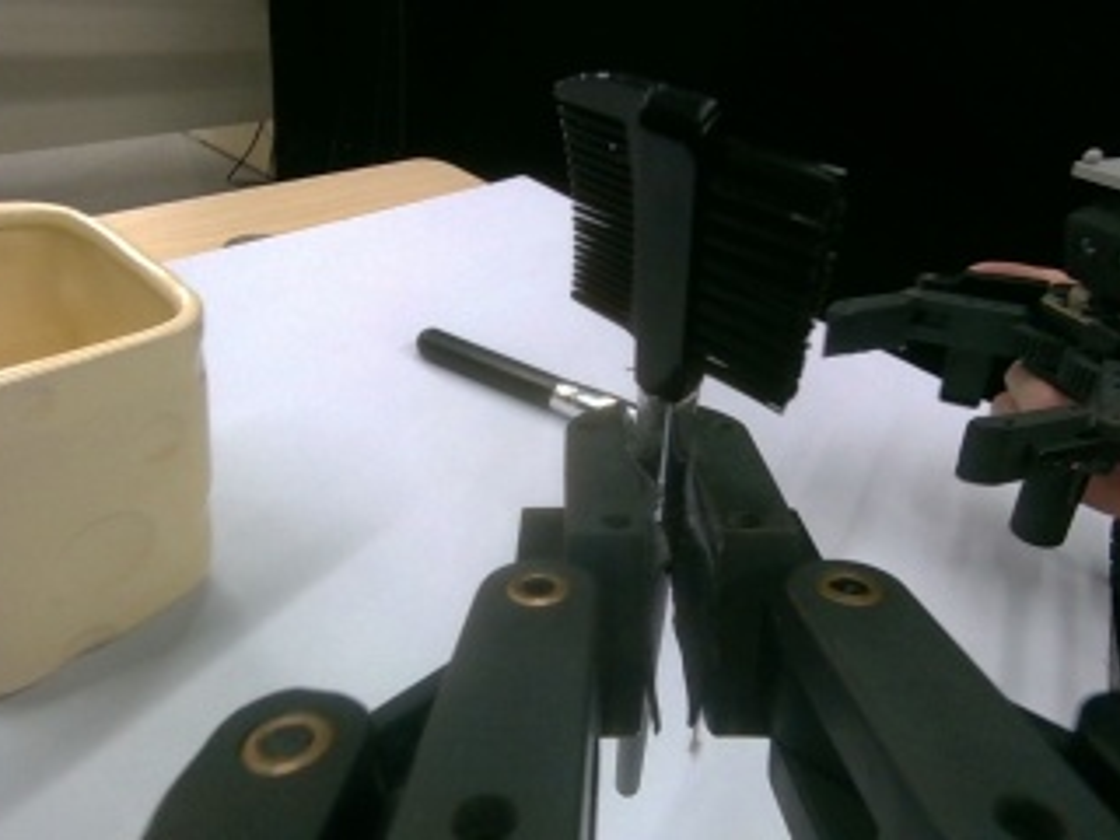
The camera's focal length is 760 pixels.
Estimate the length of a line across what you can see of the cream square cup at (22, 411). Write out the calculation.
Physical size ≈ 13.5 cm
Edge pixels: (22, 204), (22, 684)
Apparent size = 684 − 204 = 480 px
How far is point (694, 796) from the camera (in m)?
0.244
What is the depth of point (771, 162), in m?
0.074
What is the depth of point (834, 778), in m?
0.066
